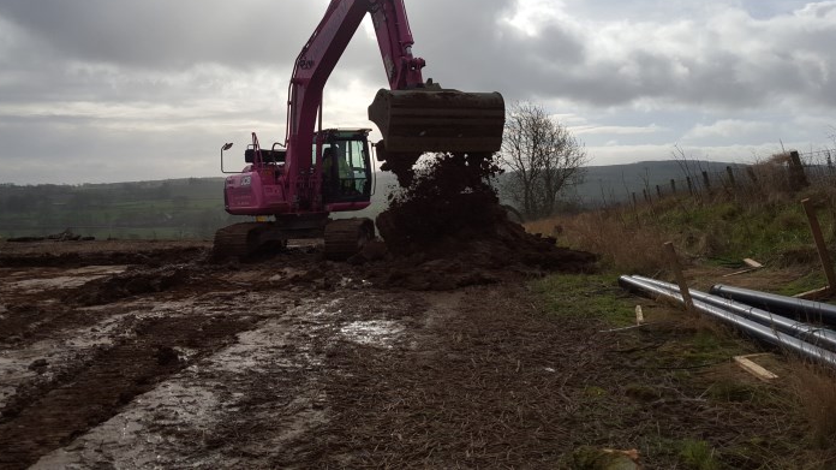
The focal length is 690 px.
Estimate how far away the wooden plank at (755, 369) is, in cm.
470.5
